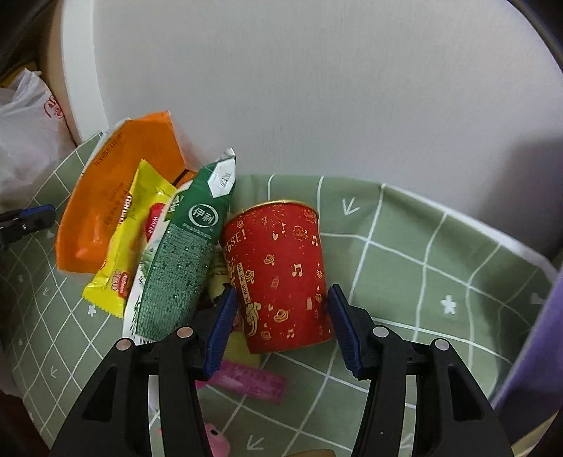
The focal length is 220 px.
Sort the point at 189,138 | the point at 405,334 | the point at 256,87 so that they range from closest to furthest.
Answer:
1. the point at 405,334
2. the point at 256,87
3. the point at 189,138

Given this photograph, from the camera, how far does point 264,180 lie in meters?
0.190

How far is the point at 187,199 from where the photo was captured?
0.116 meters

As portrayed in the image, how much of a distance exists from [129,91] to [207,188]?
0.720 ft

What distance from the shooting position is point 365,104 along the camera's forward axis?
112mm

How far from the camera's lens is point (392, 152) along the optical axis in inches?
4.94

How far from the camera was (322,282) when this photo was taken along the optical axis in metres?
0.120

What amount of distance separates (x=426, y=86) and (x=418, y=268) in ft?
0.383

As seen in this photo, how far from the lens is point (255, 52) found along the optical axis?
11.3 cm

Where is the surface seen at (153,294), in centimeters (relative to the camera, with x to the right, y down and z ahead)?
(-6.7, 3.1, 9.7)

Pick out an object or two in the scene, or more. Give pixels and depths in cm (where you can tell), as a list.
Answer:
- pink wrapper (250,381)
- red paper cup (278,274): 11.0 cm
- yellow wrapper (130,236): 13.0 cm
- orange bag (116,197)
- carton (183,253)

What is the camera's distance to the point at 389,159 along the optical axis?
130mm

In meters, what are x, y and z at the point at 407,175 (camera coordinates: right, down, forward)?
(0.088, -0.042, 0.130)

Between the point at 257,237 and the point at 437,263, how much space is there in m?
0.122

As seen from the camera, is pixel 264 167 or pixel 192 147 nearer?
pixel 264 167

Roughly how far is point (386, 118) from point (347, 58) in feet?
0.149

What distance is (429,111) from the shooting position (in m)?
0.094

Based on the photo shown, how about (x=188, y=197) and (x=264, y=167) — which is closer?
(x=188, y=197)
